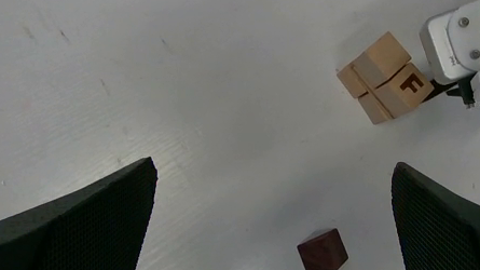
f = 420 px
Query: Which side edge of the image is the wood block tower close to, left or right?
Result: right
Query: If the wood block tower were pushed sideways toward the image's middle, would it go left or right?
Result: left
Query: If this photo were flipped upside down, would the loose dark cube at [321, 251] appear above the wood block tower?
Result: yes
